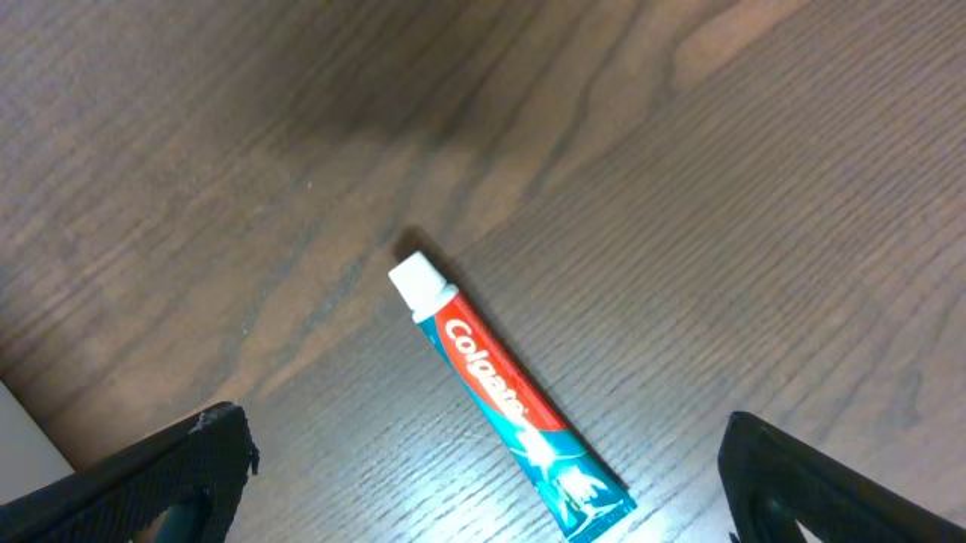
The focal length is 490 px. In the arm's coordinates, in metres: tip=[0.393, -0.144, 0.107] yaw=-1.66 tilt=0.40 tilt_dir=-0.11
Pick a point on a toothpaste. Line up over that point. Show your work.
Toothpaste: pixel (589, 503)
Going straight down, the gripper lands at: (476, 351)
Error right in the image ≈ 0.048 m
Error up in the image ≈ -0.067 m
Image right, in the arm's axes = (cos(yaw), sin(yaw)) = (cos(-1.66), sin(-1.66)) = (-0.089, -0.996)
Image up, in the arm's axes = (-sin(yaw), cos(yaw)) = (0.996, -0.089)
Move = error right * image right + error up * image up = 0.048 * (-0.089, -0.996) + (-0.067) * (0.996, -0.089) = (-0.071, -0.042) m
Goal = tip + move = (0.393, -0.144) + (-0.071, -0.042) = (0.322, -0.186) m
Length of the move = sqrt((-0.071)^2 + (-0.042)^2) = 0.082 m
Already lined up (within 0.02 m)? 0.082 >= 0.02, so no
